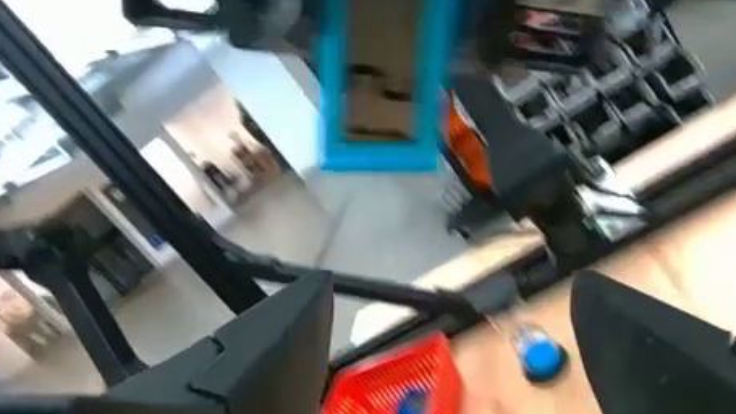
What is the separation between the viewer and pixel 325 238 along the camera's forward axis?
416.0cm

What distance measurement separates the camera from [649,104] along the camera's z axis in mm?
2105

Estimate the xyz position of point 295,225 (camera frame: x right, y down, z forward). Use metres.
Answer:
(-0.575, 0.149, 4.262)

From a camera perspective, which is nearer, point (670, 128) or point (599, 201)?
point (599, 201)

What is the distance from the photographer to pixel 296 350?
0.082m

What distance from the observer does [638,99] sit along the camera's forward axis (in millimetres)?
2118

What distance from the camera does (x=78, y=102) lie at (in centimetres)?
56.2

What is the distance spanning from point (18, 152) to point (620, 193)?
4203mm

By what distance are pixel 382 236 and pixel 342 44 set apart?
338.1 centimetres

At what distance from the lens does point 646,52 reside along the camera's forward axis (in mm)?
2033

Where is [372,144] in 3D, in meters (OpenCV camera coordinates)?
(0.002, -0.018, 0.153)

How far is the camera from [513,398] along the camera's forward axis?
0.485 m

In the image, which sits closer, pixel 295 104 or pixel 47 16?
pixel 47 16

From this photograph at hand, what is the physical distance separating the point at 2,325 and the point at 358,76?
4.708 metres

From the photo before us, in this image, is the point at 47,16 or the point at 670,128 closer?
the point at 670,128

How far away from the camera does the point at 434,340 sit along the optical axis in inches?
21.23

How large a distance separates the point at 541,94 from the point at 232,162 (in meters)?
2.971
